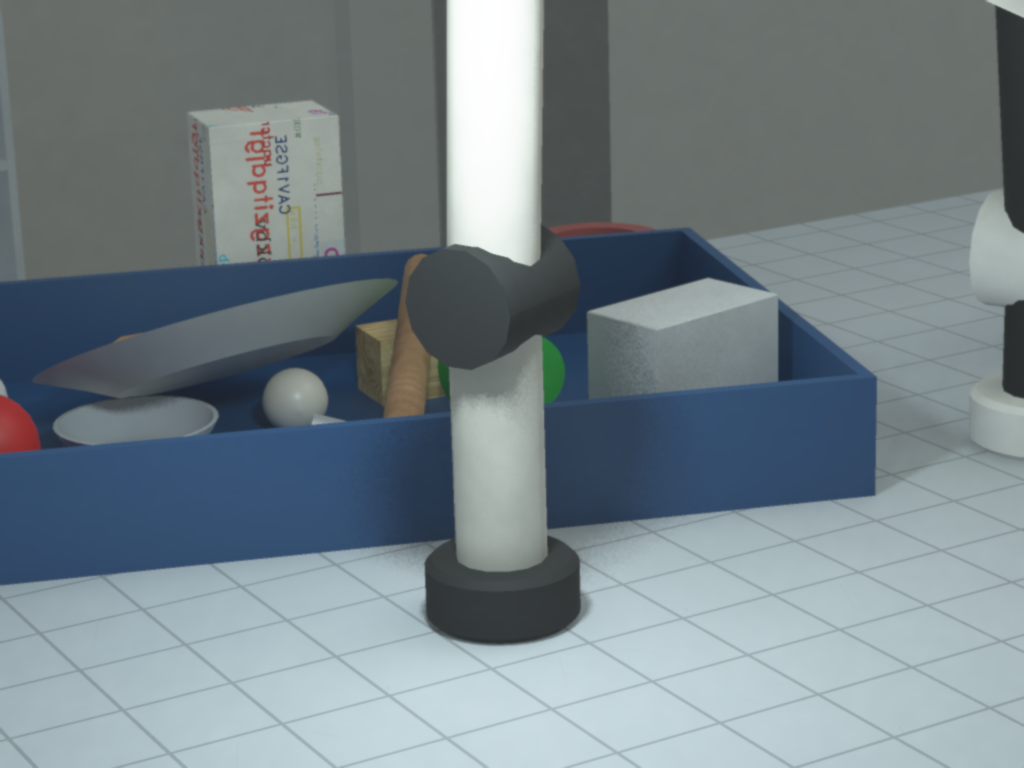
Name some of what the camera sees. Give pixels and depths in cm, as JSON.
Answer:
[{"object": "ball", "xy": [294, 398], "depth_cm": 160.4}]

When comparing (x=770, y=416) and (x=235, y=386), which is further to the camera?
(x=235, y=386)

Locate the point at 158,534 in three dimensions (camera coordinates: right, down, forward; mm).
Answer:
(-200, 85, 1400)

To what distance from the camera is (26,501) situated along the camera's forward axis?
1.379 metres

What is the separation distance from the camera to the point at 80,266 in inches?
177.51

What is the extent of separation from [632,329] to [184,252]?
306.7 cm

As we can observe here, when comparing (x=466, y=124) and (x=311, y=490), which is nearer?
(x=466, y=124)

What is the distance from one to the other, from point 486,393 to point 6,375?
0.601m

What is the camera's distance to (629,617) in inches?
51.93

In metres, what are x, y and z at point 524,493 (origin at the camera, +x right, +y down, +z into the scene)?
(0.006, 0.057, 1.283)

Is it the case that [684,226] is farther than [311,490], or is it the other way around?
[684,226]

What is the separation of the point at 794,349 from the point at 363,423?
326 millimetres

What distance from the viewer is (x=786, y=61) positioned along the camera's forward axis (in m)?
4.322

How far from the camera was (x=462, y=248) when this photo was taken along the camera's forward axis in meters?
1.239

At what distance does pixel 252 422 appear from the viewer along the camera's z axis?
5.423ft

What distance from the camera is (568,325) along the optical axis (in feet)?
6.019

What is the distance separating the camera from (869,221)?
85.14 inches

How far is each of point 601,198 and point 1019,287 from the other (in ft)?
9.493
